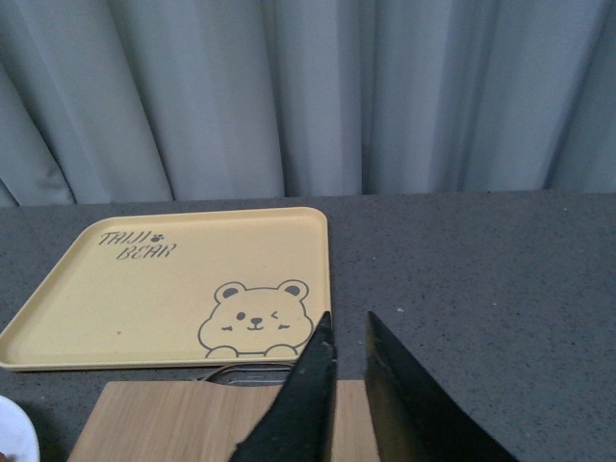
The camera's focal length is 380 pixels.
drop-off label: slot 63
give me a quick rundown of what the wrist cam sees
A cream tray with a bear drawing sits on a dark speckled surface, with a grey curtain behind it. A wood-grain board is in the foreground, partly hidden by the dark gripper fingers. Part of a white round item shows at the lower left edge.
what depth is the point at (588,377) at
29.4 cm.
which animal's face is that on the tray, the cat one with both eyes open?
It's a bear, and it's winking.
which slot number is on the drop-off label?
Slot 63
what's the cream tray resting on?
The dark speckled surface
